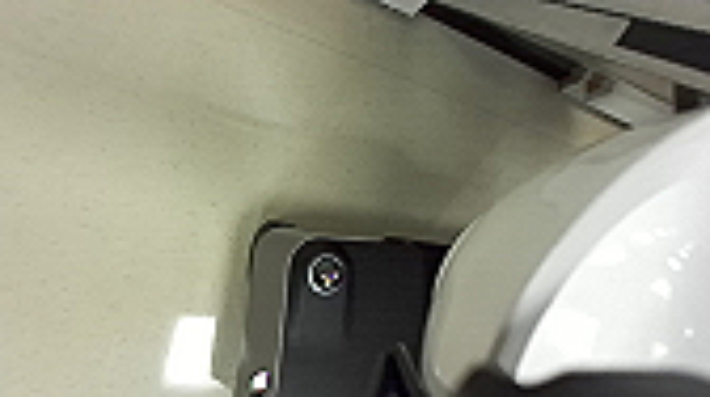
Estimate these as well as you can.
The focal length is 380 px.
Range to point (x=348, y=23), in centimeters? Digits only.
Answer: 93.9
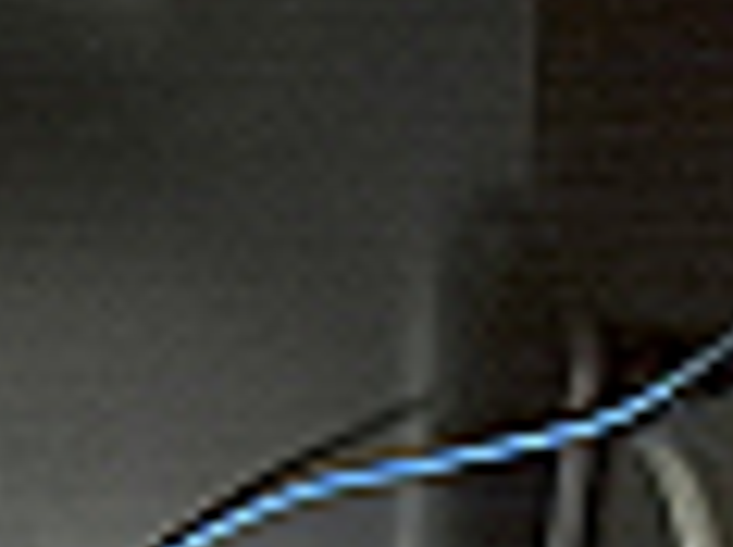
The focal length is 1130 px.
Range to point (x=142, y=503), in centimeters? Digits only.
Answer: 34.3
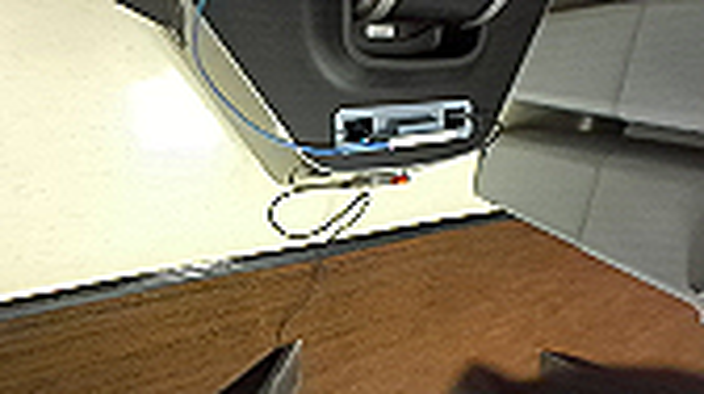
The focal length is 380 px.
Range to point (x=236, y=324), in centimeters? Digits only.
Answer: 89.8
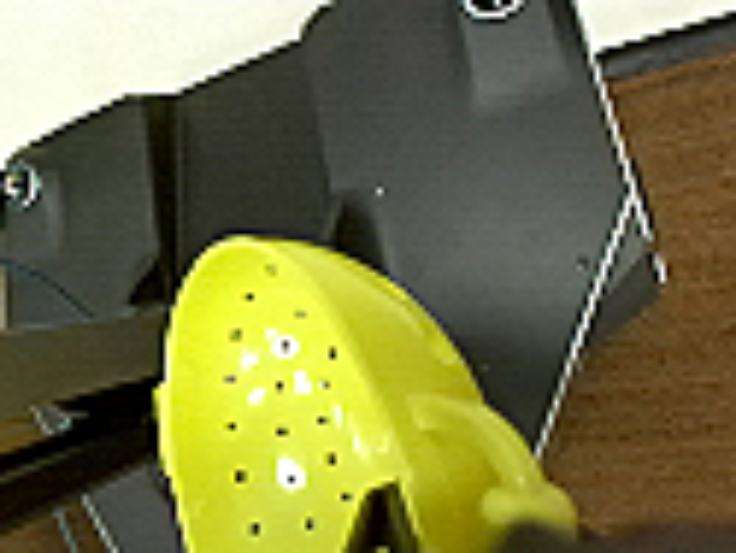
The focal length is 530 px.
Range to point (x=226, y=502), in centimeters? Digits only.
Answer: 21.3
